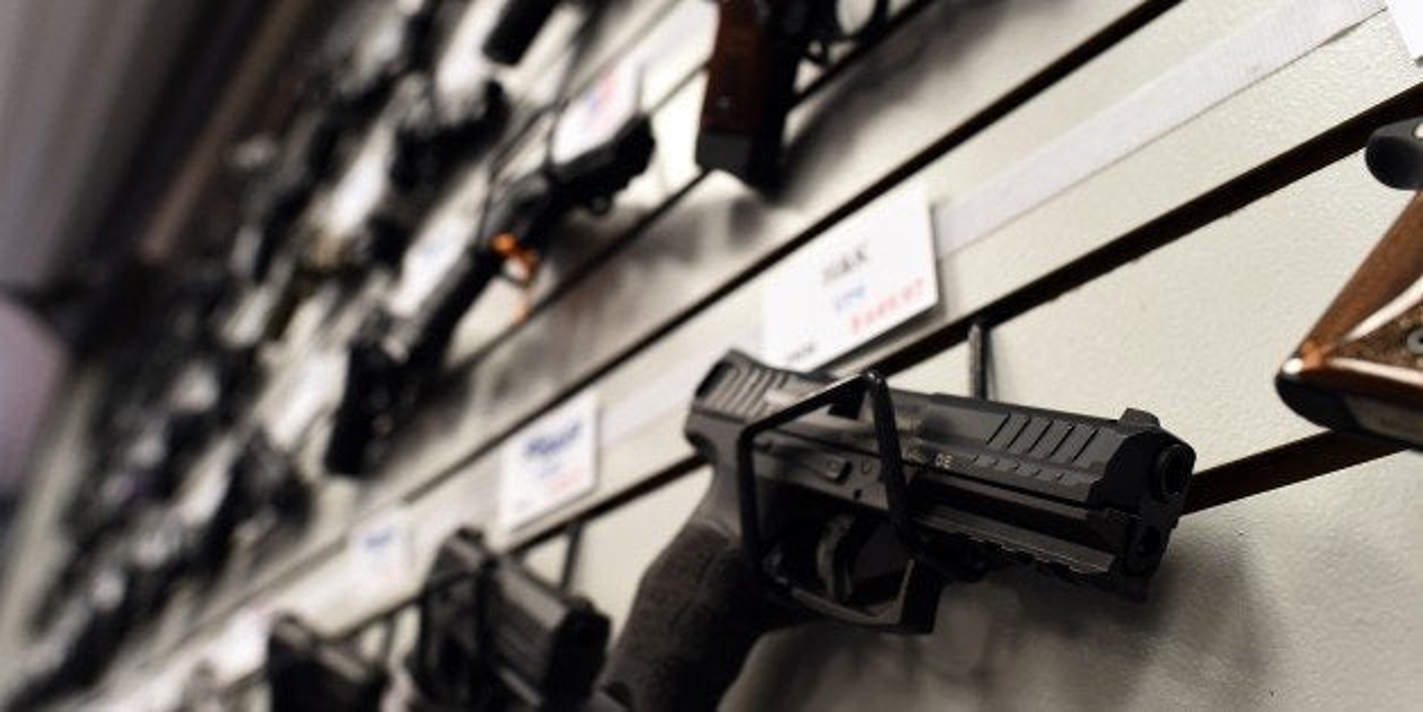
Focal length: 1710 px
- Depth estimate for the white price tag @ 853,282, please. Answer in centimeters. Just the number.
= 70.0
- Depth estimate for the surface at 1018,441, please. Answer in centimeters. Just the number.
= 55.1
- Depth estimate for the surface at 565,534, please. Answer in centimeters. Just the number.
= 85.8
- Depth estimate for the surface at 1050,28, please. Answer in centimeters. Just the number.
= 66.6
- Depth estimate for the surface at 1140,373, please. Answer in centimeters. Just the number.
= 60.2
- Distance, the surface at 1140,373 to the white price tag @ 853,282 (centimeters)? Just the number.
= 14.0
